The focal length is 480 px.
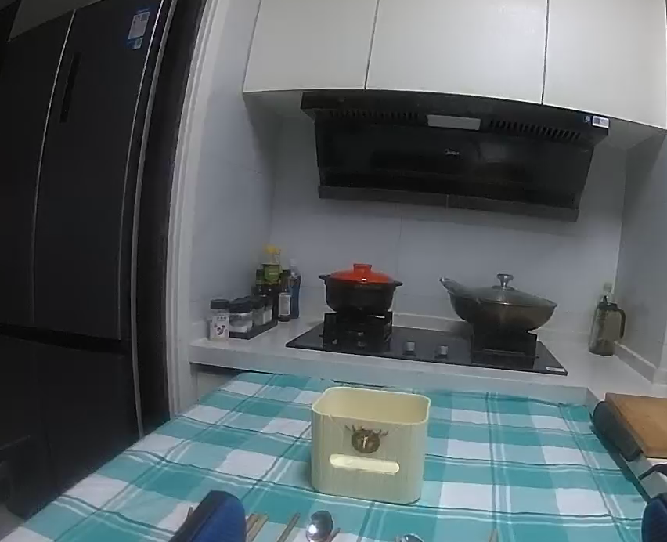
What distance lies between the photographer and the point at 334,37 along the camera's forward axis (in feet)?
4.359

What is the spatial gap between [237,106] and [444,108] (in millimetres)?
605

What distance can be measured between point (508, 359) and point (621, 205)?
0.772 metres

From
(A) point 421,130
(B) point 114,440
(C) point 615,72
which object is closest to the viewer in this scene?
(C) point 615,72

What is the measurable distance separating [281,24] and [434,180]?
71.4cm

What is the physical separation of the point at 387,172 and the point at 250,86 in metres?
0.528

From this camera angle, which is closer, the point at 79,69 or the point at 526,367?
the point at 526,367

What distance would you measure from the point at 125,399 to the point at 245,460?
2.275ft

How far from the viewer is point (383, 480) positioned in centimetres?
61.0

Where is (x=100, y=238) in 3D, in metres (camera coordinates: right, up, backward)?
(-0.666, 0.113, -1.255)

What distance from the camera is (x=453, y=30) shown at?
124.1 cm

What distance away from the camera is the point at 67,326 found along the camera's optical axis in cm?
130.9

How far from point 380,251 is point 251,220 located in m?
0.465

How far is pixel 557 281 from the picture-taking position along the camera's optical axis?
5.065ft

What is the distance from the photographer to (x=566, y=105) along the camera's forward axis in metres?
1.173

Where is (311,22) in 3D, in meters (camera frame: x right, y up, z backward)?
(-0.103, 0.764, -1.344)

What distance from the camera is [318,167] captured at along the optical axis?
5.257 ft

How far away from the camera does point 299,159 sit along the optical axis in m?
1.762

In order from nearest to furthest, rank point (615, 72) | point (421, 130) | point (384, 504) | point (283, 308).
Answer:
point (384, 504) → point (615, 72) → point (421, 130) → point (283, 308)

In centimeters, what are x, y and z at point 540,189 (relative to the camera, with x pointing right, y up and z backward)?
(64.7, 28.0, -142.9)

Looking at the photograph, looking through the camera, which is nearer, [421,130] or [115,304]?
[115,304]

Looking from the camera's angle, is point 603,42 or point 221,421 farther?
point 603,42

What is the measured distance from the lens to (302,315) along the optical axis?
1762mm
